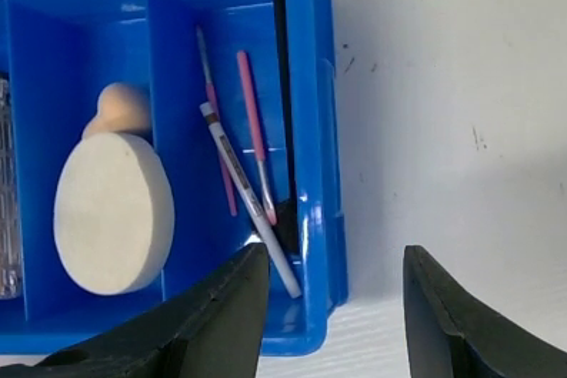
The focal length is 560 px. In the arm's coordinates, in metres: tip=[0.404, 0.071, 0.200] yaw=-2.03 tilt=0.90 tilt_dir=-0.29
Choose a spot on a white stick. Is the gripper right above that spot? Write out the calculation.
White stick: pixel (220, 139)
Where the gripper would land: (410, 221)
Error right in the picture ≈ -0.111 m
Error up in the picture ≈ 0.048 m
Picture right, in the arm's axes = (cos(yaw), sin(yaw)) = (cos(-2.03), sin(-2.03)) = (-0.443, -0.896)
Picture up, in the arm's axes = (-sin(yaw), cos(yaw)) = (0.896, -0.443)
Move = error right * picture right + error up * picture up = -0.111 * (-0.443, -0.896) + 0.048 * (0.896, -0.443) = (0.092, 0.078) m
New position = tip + move = (0.404, 0.071) + (0.092, 0.078) = (0.496, 0.149) m
Distance to move = sqrt(0.092^2 + 0.078^2) = 0.121 m
Lined up (within 0.02 m)? 0.121 >= 0.02, so no
